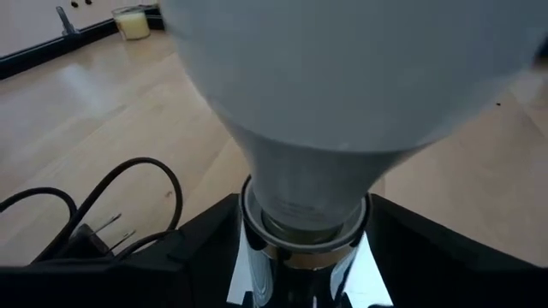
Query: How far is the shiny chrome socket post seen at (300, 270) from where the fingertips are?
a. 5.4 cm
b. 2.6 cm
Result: b
